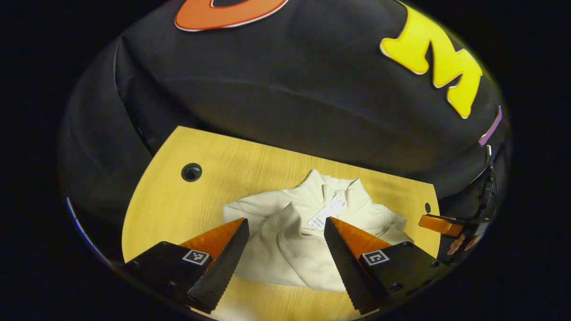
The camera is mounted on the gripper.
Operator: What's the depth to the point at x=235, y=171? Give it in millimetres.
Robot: 335 millimeters.
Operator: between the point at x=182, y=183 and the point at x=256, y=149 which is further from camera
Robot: The point at x=256, y=149.
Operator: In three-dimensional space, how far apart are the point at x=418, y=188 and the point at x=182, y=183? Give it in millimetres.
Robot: 786 millimeters.
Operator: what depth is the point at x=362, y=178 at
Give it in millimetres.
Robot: 396 millimeters.
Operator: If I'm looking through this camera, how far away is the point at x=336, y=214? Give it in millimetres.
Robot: 314 millimeters.
